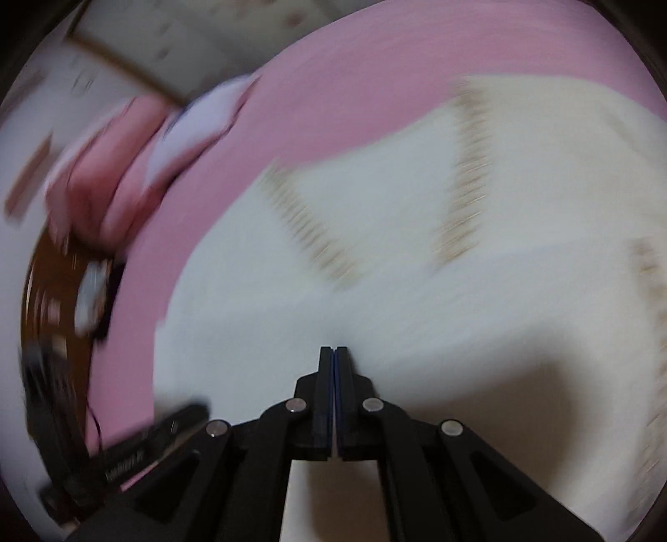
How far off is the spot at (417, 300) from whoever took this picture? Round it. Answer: 5 inches
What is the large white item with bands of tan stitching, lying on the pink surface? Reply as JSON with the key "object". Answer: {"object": "white fabric item, possibly a garment"}
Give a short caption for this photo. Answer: Gripper over white fabric on pink
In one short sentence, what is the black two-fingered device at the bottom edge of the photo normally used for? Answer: It is used for grasping and picking up objects.
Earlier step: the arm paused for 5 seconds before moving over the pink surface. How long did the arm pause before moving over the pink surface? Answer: 5 seconds
